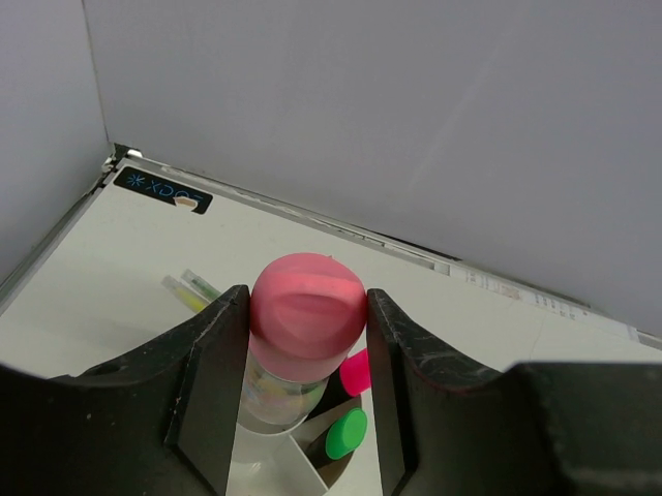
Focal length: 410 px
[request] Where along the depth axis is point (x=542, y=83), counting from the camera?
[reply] 370 mm
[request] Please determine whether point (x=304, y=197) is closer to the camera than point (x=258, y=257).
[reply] No
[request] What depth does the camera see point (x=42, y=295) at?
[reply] 373 mm
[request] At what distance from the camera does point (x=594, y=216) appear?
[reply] 470 mm
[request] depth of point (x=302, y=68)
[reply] 402 mm
